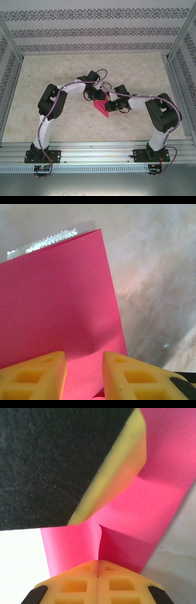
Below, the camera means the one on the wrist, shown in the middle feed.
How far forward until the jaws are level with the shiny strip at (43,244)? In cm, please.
Roughly 0.6 cm.

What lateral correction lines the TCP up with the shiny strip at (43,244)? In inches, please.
Probably 0.7 in to the left.

